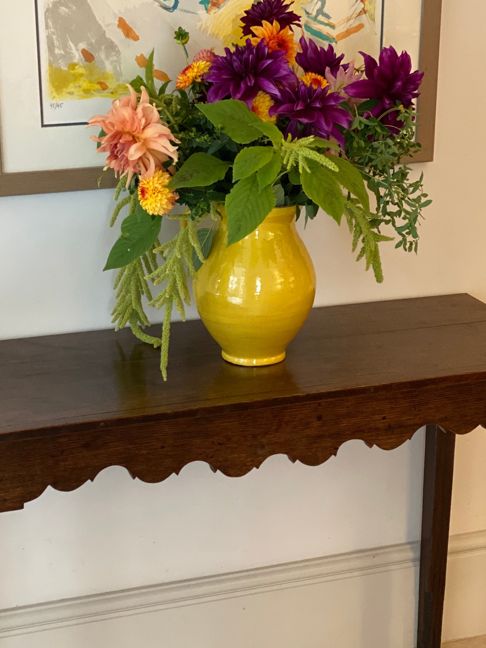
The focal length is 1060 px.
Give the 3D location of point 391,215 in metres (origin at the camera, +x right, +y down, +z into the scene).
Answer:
(0.26, -0.19, 1.89)

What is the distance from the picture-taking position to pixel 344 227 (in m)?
2.19

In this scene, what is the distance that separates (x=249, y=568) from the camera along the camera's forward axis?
7.49ft

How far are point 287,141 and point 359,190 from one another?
0.14 m

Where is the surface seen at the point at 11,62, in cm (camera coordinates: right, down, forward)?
(-40, -45, 185)

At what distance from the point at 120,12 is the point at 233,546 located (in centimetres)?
110

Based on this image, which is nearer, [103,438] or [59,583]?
[103,438]

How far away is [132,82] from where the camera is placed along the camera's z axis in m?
1.87

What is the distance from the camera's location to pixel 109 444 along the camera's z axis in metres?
1.66

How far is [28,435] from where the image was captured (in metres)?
1.57

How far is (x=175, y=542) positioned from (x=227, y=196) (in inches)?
34.9

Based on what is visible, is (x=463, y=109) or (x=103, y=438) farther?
(x=463, y=109)

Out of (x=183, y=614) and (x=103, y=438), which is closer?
(x=103, y=438)

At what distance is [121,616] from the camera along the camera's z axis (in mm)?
2176

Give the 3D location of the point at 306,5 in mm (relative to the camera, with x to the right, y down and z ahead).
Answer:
(119, -591, 2020)

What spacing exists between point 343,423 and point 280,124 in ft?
1.66

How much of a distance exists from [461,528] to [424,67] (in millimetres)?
1052

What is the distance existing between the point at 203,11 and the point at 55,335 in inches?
25.6

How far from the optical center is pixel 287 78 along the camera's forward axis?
5.48ft

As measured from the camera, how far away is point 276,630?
91.3 inches

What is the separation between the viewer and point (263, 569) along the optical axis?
90.0 inches
